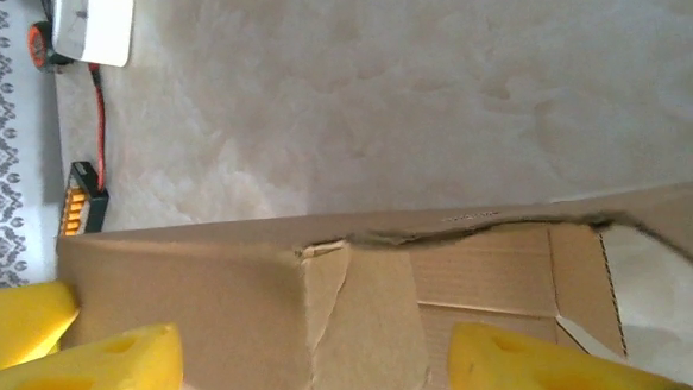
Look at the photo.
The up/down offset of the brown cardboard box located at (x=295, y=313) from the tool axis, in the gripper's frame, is 0.3 cm up.
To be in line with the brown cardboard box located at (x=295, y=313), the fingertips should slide 0.4 cm left.
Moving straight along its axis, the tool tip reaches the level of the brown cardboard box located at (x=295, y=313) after 0.6 cm.
